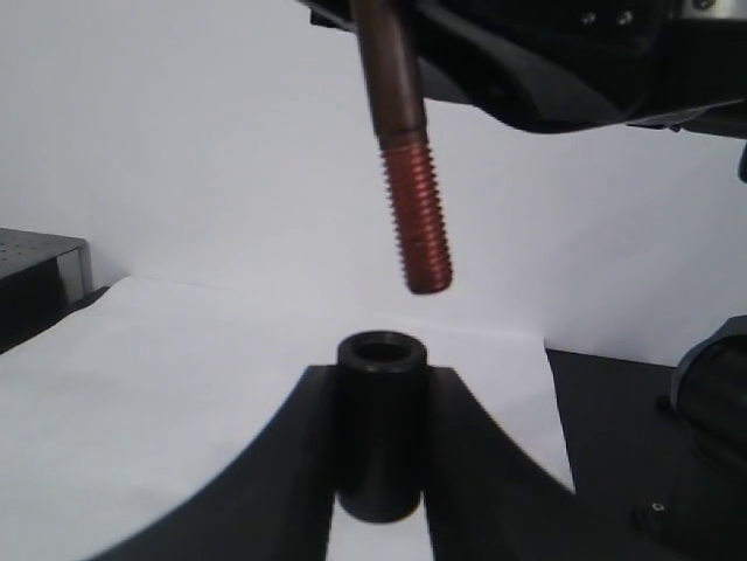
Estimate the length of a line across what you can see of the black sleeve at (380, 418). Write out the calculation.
Physical size ≈ 3.6 cm
Edges: (378, 523), (383, 331)
Size in the image = √((383 - 378)² + (523 - 331)²) = 192 px
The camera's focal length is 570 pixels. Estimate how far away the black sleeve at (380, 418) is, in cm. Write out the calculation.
Distance from the camera = focal length · physical size / size in the image = 570 · 3.6 / 192 = 10.7 cm
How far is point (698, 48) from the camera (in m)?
0.11
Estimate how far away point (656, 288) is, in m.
0.67
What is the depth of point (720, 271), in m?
0.66
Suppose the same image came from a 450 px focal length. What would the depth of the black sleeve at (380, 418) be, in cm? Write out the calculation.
Distance from the camera = focal length · physical size / size in the image = 450 · 3.6 / 192 = 8.4 cm
